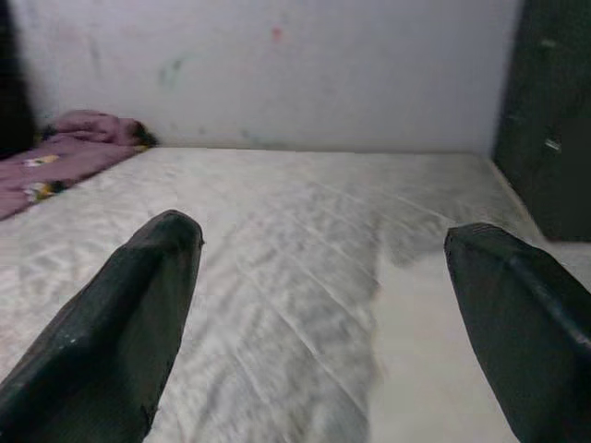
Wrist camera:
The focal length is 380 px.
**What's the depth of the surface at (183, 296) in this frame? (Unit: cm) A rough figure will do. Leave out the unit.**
9

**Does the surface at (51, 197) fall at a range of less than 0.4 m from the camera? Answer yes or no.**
No

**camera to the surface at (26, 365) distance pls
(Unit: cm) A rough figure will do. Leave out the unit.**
5

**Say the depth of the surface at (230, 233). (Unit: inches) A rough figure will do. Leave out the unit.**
33

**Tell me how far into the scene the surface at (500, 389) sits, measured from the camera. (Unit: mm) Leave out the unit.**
79

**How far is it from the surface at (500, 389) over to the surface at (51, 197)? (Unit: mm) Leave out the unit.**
1281

